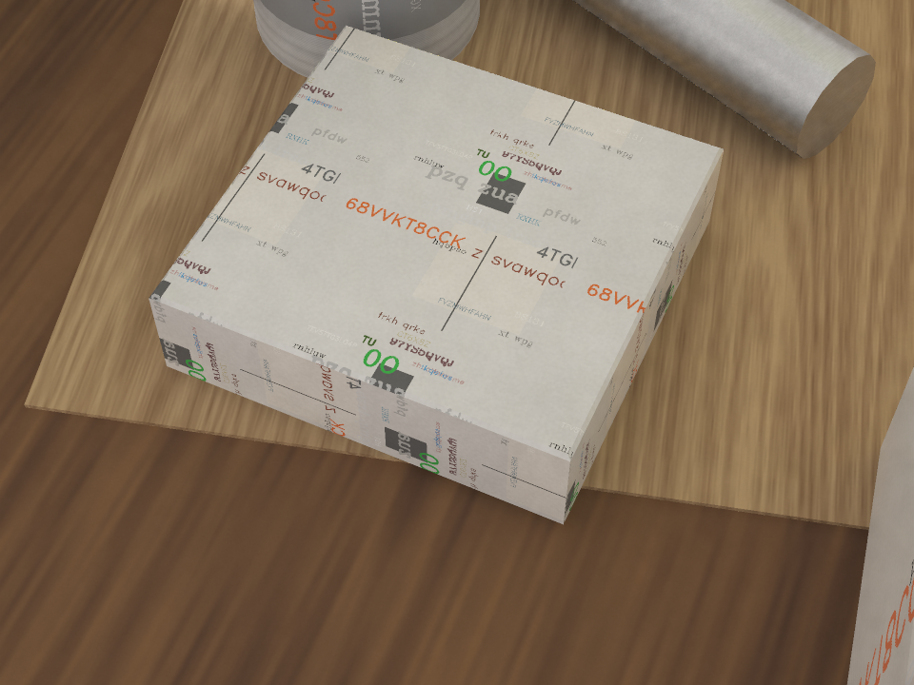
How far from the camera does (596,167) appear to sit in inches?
12.86

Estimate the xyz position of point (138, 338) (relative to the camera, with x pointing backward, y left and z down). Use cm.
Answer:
(-33.2, 6.7, -0.1)

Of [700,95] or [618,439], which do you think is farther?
[700,95]

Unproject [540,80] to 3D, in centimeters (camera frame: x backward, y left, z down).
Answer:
(-37.6, -2.0, -6.2)

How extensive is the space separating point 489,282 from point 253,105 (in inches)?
3.67

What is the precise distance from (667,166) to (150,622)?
138mm

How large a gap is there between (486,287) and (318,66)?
2.77 inches

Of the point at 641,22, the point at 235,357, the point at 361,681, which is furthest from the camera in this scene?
the point at 641,22

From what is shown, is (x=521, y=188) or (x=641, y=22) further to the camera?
(x=641, y=22)

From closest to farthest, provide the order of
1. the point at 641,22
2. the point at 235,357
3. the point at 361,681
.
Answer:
the point at 361,681 < the point at 235,357 < the point at 641,22

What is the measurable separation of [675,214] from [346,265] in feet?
0.220

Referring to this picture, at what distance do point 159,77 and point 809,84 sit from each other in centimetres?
15.1

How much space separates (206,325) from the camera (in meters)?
0.307

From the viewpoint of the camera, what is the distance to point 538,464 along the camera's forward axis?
29.2cm

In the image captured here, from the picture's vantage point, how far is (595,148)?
0.330 meters

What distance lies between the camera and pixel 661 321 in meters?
0.334

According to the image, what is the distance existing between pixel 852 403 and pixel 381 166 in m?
0.108

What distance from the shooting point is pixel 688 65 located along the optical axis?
361 mm

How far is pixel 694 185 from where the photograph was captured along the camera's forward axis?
0.324m

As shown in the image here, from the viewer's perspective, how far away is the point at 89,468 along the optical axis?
31.5 cm

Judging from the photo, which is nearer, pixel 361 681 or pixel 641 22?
pixel 361 681

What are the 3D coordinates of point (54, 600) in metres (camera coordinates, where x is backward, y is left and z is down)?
(-0.298, 0.076, 0.049)

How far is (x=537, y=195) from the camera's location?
0.322 m
